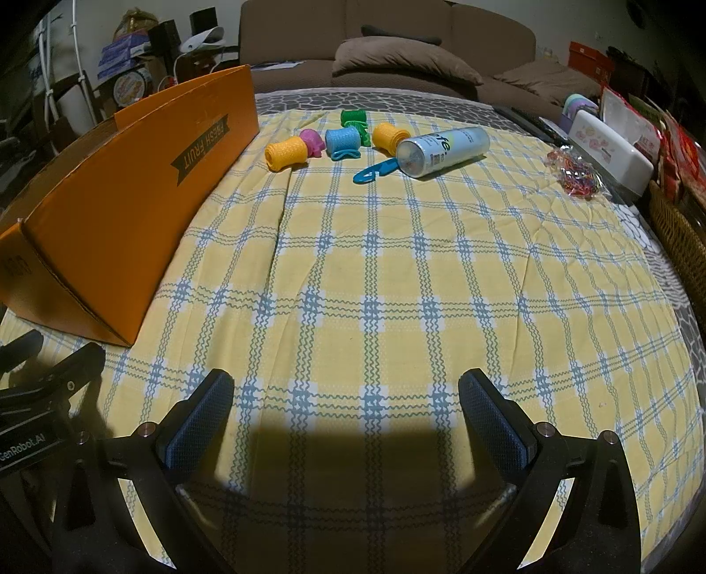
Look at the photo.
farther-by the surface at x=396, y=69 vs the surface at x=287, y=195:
51.0 centimeters.
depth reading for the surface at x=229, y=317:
12.5 centimeters.
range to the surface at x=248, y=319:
12.5 centimeters.
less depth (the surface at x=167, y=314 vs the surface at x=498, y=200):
The surface at x=167, y=314.
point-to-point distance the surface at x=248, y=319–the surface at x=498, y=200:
20.7 centimeters.
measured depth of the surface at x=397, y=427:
9.6 centimeters.
